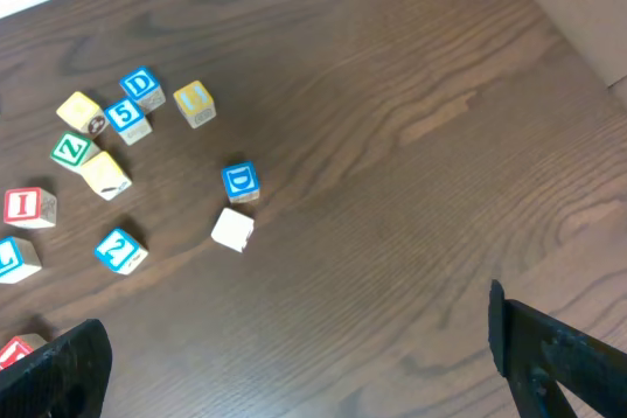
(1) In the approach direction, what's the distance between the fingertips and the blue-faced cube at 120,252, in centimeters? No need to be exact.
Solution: Around 22 centimeters
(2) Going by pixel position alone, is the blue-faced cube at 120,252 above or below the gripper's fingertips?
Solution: Above
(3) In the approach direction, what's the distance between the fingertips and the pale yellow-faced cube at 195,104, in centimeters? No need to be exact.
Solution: Around 33 centimeters
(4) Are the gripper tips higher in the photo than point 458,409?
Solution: Yes
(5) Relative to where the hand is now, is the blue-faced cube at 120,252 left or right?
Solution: Left
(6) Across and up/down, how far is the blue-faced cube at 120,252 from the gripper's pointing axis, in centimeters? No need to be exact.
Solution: 16 centimeters to the left / 11 centimeters down
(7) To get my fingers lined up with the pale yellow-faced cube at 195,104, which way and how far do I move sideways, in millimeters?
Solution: 102 millimeters to the left
